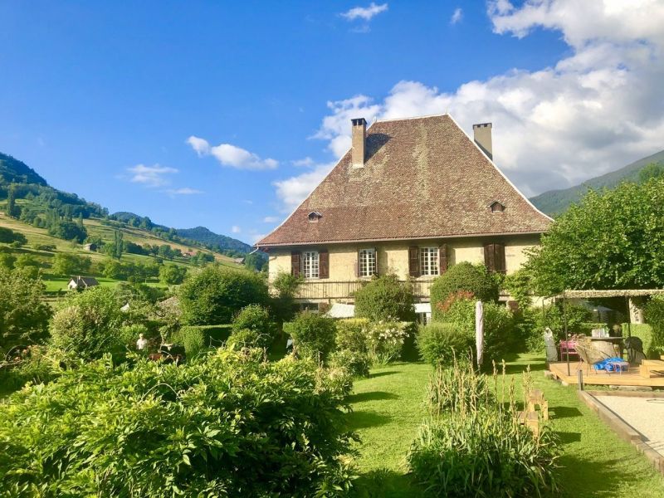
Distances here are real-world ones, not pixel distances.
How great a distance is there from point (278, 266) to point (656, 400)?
2040cm

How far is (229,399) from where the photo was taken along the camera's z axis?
382 centimetres

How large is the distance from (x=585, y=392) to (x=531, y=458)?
639cm

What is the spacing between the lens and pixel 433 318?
71.1 feet

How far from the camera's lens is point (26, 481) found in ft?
10.8

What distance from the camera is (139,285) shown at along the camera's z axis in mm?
60594

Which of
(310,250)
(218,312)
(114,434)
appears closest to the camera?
(114,434)

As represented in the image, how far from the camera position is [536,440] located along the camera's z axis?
622 cm

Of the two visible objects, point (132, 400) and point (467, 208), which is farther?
point (467, 208)

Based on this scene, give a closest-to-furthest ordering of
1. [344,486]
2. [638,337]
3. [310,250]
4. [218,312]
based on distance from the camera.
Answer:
[344,486] → [638,337] → [218,312] → [310,250]

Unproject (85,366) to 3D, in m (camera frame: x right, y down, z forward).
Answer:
(-2.10, 1.00, 4.19)

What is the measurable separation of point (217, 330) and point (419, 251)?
11.4 metres

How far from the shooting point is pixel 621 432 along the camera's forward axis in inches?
314

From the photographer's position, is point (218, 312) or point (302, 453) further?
point (218, 312)

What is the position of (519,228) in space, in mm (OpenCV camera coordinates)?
(9399, -1017, 24562)

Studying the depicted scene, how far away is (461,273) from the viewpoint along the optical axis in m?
22.1

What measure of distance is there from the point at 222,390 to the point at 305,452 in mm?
844

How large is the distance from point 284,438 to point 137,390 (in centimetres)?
125

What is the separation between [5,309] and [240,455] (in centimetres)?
1600

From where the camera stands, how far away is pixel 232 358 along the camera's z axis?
4.57 metres

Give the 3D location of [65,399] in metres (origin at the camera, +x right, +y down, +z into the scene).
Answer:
(-2.05, 1.16, 3.77)

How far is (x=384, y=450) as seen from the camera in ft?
24.5
